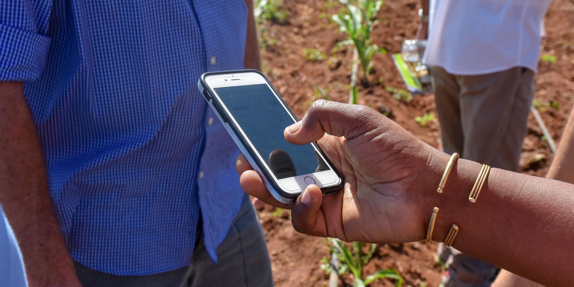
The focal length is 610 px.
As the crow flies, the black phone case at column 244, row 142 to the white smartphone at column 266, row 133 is 2.4 cm.
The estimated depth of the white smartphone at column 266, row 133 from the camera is 48.4 cm.
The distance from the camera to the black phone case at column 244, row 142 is 46.8 cm.
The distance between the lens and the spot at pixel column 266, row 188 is 46.4 cm.
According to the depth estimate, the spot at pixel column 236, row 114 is 48.1 cm from the camera.
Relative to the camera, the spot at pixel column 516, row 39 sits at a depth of 69.8 cm.
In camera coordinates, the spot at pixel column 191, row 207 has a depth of 51.9 cm.
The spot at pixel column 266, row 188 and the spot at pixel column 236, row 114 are 6.4 cm apart.
